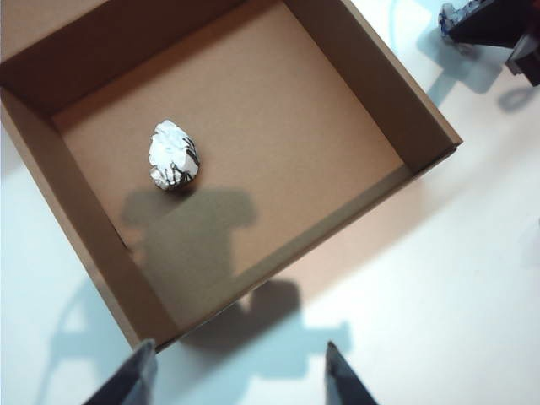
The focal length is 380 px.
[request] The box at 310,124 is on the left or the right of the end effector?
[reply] Right.
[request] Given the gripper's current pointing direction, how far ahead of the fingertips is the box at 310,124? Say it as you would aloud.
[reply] Twenty-one centimetres.
